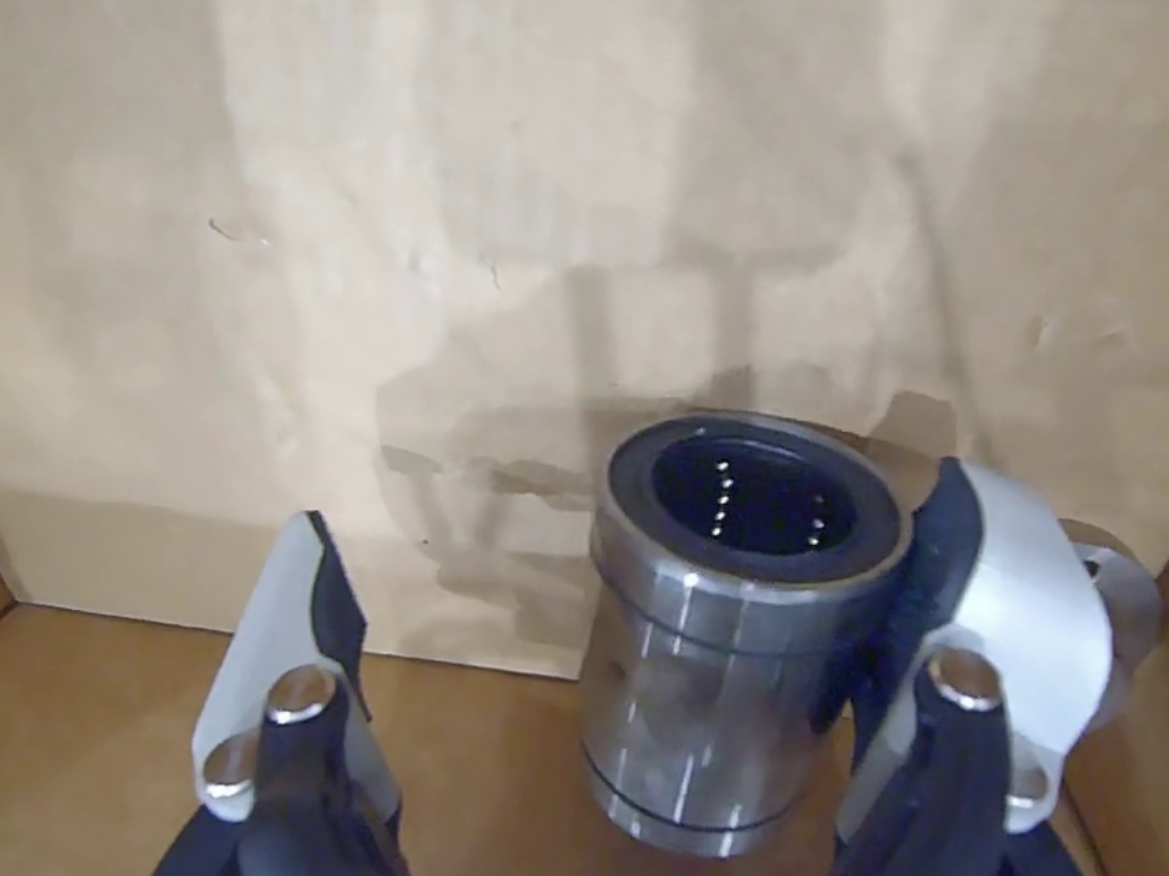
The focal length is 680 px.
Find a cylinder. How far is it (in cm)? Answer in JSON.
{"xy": [708, 508], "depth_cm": 11.3}
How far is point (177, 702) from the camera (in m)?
0.162
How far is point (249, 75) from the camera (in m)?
0.103
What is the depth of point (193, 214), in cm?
11.7
